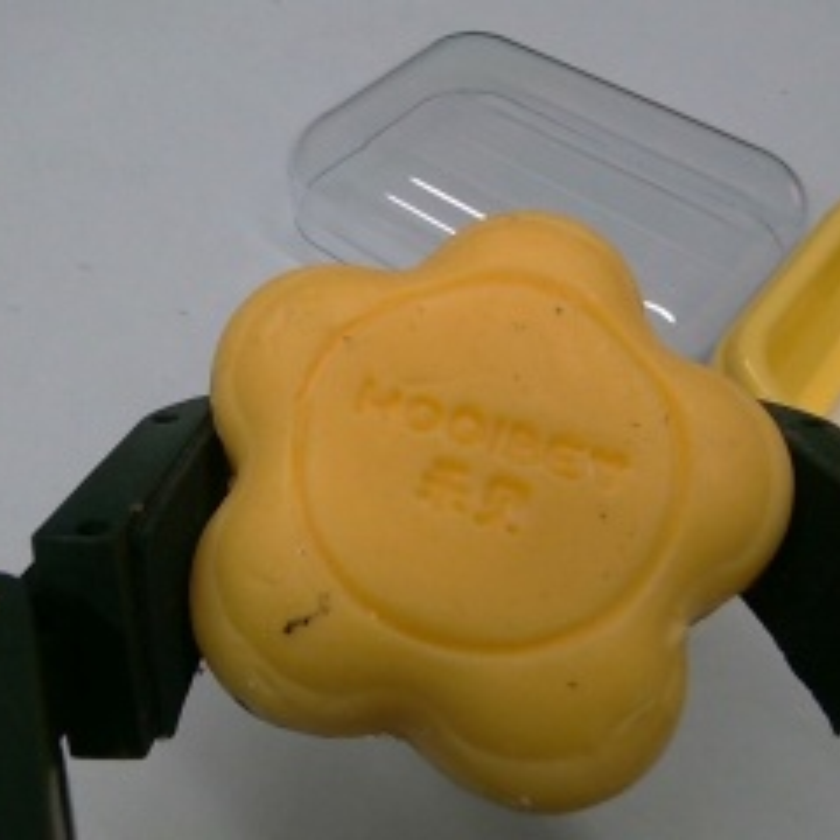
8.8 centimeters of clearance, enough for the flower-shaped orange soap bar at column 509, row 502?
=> Yes
